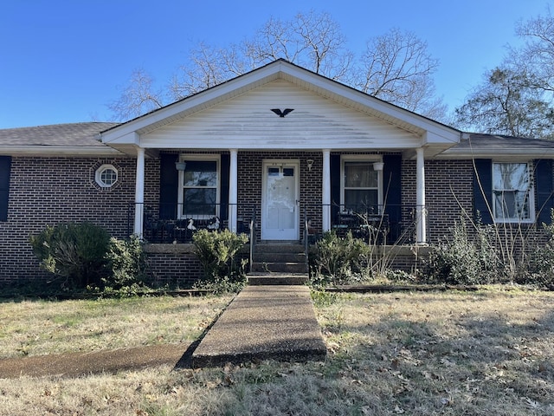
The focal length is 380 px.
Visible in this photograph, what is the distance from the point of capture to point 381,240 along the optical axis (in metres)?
9.58

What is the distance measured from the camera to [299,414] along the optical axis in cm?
278

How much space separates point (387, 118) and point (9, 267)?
10131 mm

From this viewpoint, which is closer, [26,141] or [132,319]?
[132,319]

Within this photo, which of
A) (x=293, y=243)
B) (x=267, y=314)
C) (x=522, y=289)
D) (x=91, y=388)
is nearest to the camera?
(x=91, y=388)

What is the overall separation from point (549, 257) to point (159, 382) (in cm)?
876

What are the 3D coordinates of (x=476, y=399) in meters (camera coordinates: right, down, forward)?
(1.57, 1.51, 2.97)

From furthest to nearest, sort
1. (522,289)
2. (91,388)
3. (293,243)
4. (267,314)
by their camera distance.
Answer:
(293,243) > (522,289) > (267,314) > (91,388)

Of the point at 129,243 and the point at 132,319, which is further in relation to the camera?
the point at 129,243

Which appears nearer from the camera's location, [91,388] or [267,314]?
[91,388]

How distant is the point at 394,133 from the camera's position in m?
9.12

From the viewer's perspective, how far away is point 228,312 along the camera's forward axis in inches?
213

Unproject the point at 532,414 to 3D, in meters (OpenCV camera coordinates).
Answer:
(1.86, 1.50, 2.73)

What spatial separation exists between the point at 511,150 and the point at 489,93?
18034 mm

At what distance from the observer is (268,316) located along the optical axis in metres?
5.05

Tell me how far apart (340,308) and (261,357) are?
8.14 feet

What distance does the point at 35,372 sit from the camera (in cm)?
384

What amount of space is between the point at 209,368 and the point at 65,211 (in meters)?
8.06

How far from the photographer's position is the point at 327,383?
323cm

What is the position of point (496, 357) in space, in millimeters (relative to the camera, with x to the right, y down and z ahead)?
(2249, 1531, 3855)

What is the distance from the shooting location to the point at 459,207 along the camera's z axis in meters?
9.91

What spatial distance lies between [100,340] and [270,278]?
11.6ft

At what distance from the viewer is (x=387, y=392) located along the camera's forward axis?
3.11 meters
